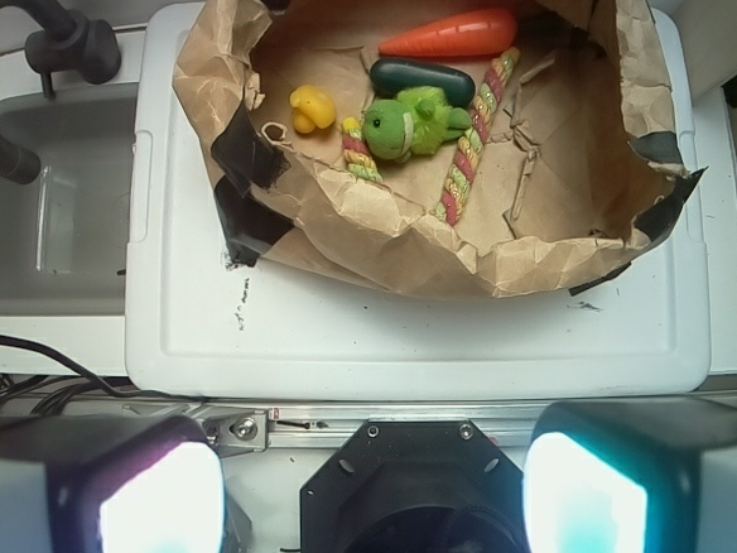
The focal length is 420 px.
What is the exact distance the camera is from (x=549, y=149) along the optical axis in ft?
0.917

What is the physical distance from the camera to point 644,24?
202 mm

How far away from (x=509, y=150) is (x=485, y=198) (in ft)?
0.125

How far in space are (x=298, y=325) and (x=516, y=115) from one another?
0.668 ft

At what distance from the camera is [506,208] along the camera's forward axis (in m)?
0.274

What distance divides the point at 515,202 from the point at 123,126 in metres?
0.312

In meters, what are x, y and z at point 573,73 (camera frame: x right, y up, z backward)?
(0.142, 0.141, -0.285)

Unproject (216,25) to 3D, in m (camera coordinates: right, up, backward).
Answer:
(-0.076, 0.125, -0.203)

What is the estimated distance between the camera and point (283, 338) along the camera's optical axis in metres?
0.275

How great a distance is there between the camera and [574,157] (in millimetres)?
277

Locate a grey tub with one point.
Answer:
(52,235)

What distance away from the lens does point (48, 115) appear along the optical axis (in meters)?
0.333

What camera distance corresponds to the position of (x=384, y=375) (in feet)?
0.893

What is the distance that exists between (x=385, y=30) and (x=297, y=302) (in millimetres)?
194

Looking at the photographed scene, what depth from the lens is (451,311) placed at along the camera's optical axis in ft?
0.906
